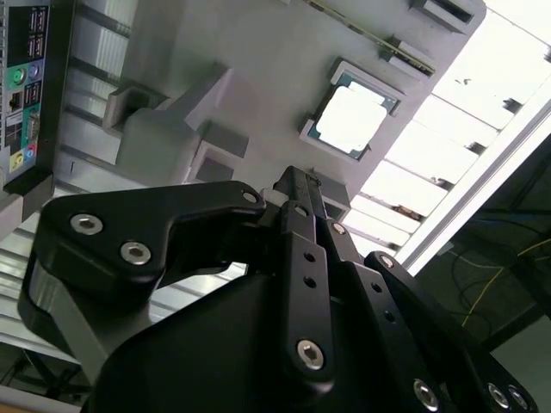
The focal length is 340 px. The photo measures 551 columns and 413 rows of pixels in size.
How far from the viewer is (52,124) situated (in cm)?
27.0

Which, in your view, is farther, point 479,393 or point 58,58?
point 58,58

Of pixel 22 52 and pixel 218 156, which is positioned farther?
pixel 218 156

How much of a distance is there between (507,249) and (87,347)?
1.58 meters

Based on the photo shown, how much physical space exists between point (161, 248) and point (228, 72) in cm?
21.0

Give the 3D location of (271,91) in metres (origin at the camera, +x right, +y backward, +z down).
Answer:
(-0.002, -0.262, -0.087)

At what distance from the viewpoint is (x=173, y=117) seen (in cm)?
14.9

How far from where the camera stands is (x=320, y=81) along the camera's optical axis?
0.842 ft

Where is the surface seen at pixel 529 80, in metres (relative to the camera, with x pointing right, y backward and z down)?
(0.194, -0.257, -0.095)

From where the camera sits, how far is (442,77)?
258mm

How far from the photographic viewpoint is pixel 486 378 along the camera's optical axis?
0.08m

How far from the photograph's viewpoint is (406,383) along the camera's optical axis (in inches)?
2.54

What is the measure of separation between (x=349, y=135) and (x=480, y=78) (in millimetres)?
108

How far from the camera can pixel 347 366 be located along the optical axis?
0.236 ft

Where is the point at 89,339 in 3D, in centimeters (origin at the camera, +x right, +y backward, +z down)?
(-3.4, -6.3, 2.5)

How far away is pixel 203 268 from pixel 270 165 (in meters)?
0.20

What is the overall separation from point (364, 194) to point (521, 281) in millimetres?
1348

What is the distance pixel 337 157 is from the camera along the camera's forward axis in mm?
289

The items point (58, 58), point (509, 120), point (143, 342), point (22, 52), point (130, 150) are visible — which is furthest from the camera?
point (509, 120)

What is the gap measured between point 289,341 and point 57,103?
0.28m

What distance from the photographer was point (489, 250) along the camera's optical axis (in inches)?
52.12

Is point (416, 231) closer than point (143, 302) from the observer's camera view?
No

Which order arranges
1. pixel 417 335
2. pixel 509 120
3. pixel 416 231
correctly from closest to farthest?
pixel 417 335 → pixel 509 120 → pixel 416 231
